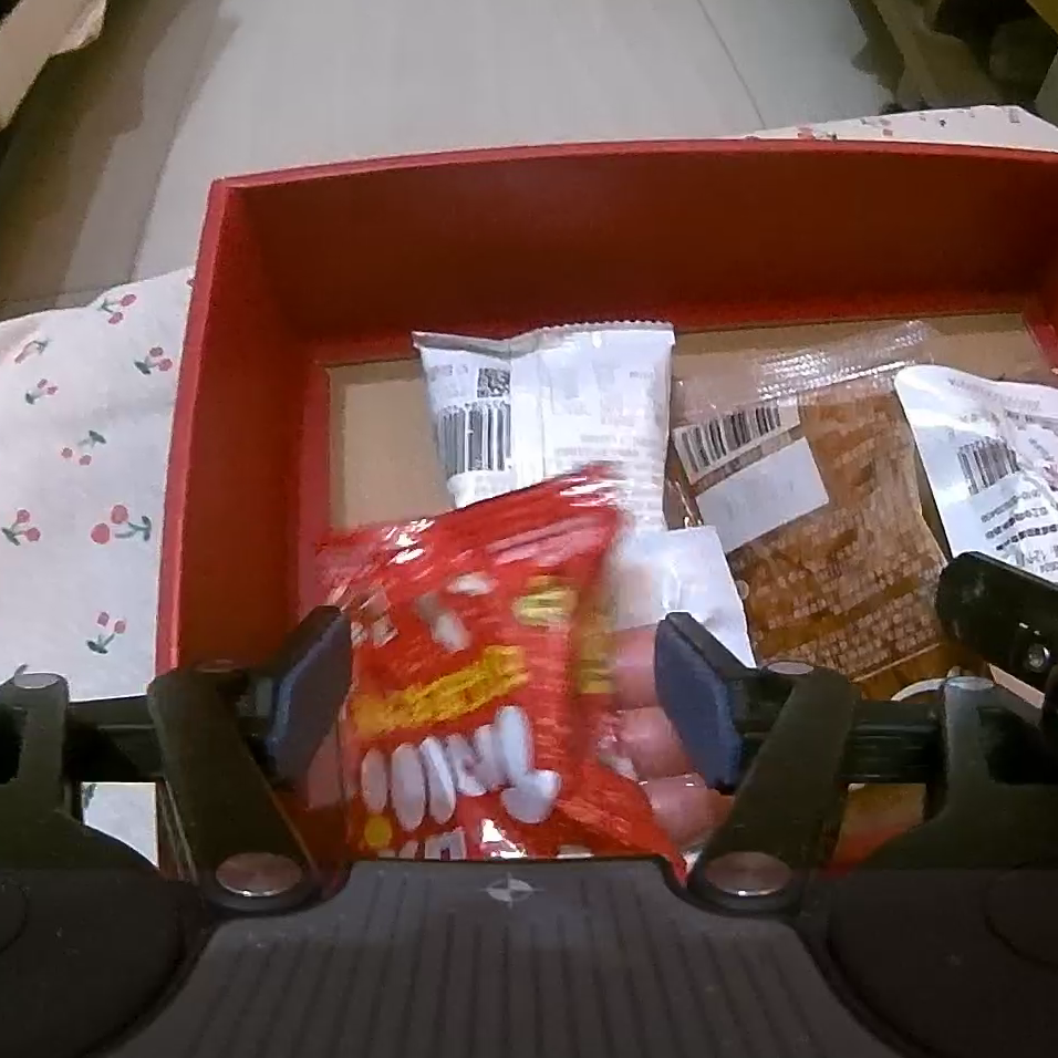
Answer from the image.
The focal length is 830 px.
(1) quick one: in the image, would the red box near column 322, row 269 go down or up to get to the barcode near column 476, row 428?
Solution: Down
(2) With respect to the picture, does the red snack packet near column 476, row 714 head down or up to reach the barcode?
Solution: Up
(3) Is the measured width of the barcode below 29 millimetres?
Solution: Yes
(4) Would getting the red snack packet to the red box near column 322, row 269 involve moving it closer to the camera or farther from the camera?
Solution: Farther
